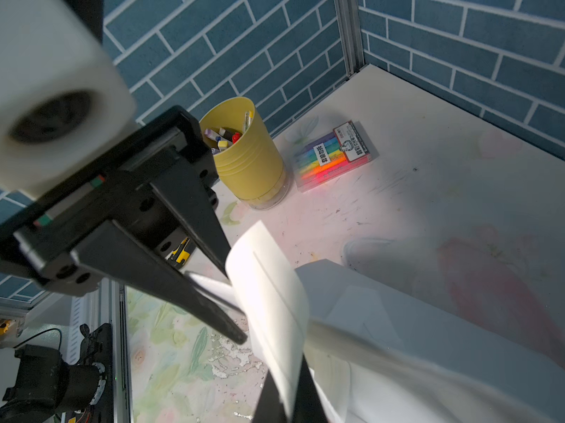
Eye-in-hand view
Operator: Is the yellow pen cup seen at (x=247, y=160) further away from the camera than pixel (x=286, y=143)?
Robot: No.
Operator: What's the depth of pixel (x=541, y=33) in this frame? In millimeters, please. Tell me briefly.
Robot: Roughly 283 millimeters.
Operator: I'd like the distance from the camera to pixel (x=515, y=262). In millimeters, please. Answer in a sentence.
Robot: It's 285 millimeters away.
